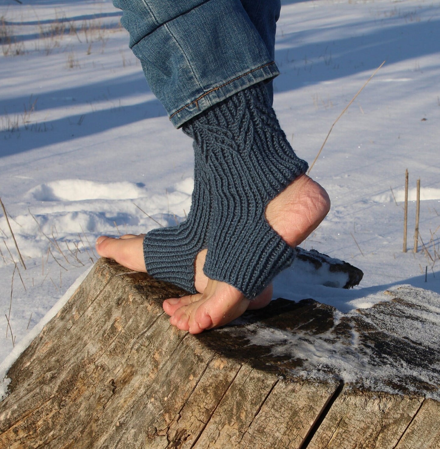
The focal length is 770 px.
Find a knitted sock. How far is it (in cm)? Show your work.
Location: (244, 188)
Edges: (242, 91), (248, 297)
Apparent size = sqrt((248 - 242)^2 + (297 - 91)^2) = 206 px
True size ≈ 22.9 cm
Depth = focal length * true size / apparent size = 770 * 22.9 / 206 = 85.6 cm
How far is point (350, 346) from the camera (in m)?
0.781
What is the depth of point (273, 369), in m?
0.727
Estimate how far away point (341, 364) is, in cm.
73.3
